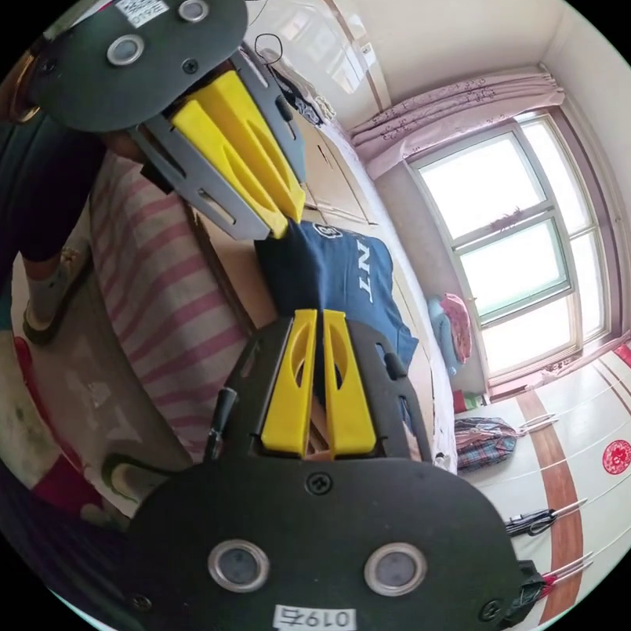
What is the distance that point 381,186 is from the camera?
20.680 feet

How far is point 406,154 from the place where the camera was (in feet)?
18.432

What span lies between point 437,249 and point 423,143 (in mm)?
3540

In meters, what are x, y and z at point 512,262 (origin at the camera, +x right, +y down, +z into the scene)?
(5.954, -1.644, 4.929)

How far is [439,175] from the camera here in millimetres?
5793

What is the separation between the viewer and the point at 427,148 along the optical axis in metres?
5.576

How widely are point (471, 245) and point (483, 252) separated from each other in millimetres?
440

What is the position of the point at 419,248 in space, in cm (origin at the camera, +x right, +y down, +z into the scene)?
(336.7, -217.8, 645.7)

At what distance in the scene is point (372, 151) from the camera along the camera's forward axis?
5.810m

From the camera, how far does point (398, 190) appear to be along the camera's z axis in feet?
20.237

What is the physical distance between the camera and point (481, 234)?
17.858ft

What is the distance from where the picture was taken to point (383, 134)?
17.829 feet

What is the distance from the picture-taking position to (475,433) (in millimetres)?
3828

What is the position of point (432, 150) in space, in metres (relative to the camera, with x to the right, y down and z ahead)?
(3.883, -5.581, 5.526)
